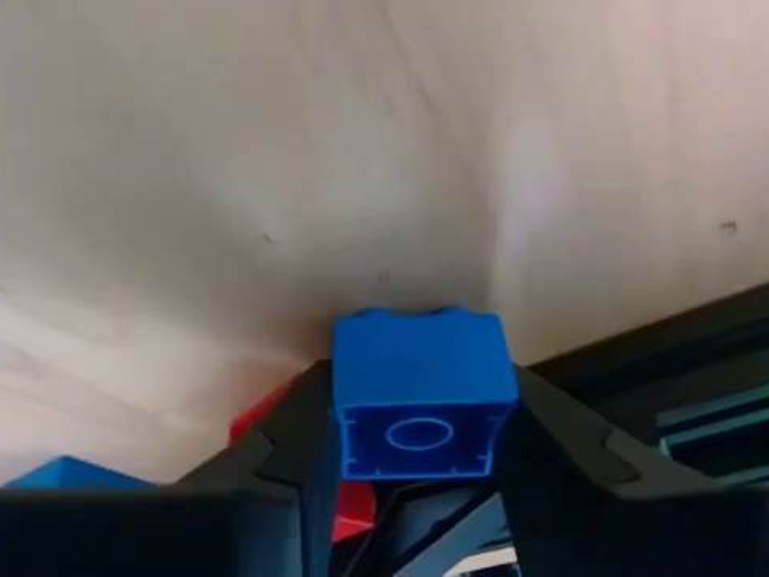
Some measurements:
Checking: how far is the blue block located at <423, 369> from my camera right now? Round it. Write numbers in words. nine centimetres
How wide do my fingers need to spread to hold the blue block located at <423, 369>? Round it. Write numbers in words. three centimetres
